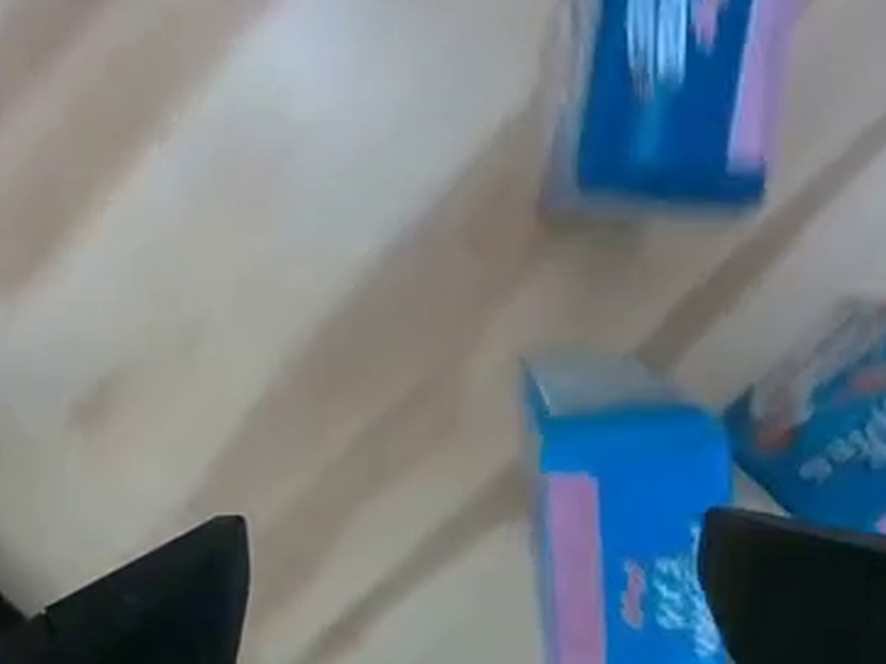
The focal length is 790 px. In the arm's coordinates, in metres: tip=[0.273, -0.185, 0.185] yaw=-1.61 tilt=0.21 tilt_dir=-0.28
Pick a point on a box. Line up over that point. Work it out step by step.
Box: pixel (628, 443)
Where the gripper would land: (403, 392)
Offset right in the image ≈ 0.044 m
Offset up in the image ≈ 0.002 m
Image right, in the arm's axes = (cos(yaw), sin(yaw)) = (cos(-1.61), sin(-1.61)) = (-0.039, -0.999)
Image up, in the arm's axes = (-sin(yaw), cos(yaw)) = (0.999, -0.039)
Move = offset right × image right + offset up × image up = 0.044 × (-0.039, -0.999) + 0.002 × (0.999, -0.039) = (0.000, -0.044) m
New position = tip + move = (0.273, -0.185) + (0.000, -0.044) = (0.273, -0.229) m
Distance to move = √(0.000² + (-0.044)²) = 0.044 m
Lined up already (within 0.02 m)? 0.044 ≥ 0.02, so no
